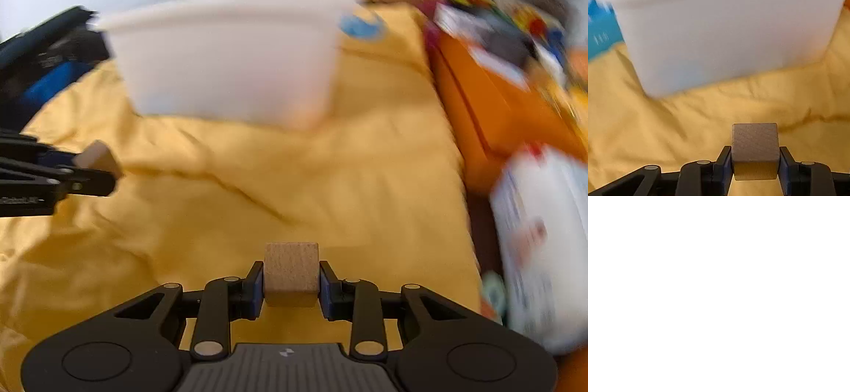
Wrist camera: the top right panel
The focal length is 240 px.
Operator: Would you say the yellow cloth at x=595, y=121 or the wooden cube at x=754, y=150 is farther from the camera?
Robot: the yellow cloth
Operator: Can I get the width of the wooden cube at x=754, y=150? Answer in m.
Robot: 0.026 m
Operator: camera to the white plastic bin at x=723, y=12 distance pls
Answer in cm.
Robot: 19.9 cm
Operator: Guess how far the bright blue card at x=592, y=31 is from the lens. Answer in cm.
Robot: 27.4 cm
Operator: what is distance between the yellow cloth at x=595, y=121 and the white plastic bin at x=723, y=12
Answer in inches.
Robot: 6.9 in
